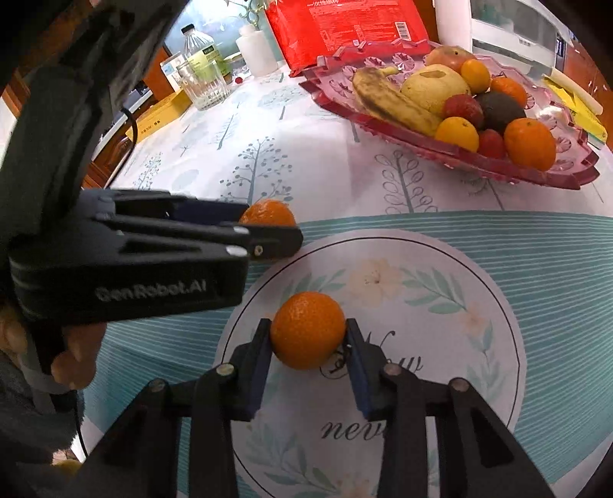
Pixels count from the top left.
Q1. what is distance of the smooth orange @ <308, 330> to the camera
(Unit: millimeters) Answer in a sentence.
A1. From the viewpoint of this photo, the smooth orange @ <308, 330> is 97 mm away.

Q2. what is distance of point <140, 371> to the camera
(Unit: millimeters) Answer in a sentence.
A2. From the viewpoint of this photo, point <140, 371> is 152 mm away.

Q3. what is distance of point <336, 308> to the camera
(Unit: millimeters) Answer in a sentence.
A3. From the viewpoint of this photo, point <336, 308> is 109 mm away.

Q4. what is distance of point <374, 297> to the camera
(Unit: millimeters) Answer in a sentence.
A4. From the viewpoint of this photo, point <374, 297> is 134 mm away.

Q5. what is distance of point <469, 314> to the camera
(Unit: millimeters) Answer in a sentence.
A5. From the viewpoint of this photo, point <469, 314> is 113 mm away.

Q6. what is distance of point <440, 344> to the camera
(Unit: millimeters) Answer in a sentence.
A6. From the viewpoint of this photo, point <440, 344> is 111 mm away.

